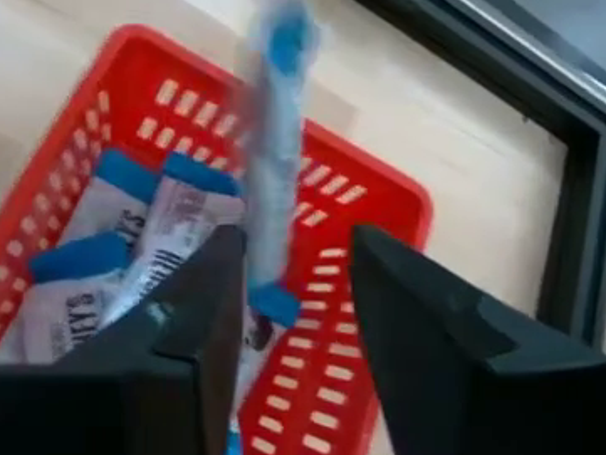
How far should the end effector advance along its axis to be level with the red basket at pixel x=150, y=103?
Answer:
0.076 metres
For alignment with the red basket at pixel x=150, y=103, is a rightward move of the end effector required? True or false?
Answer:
false
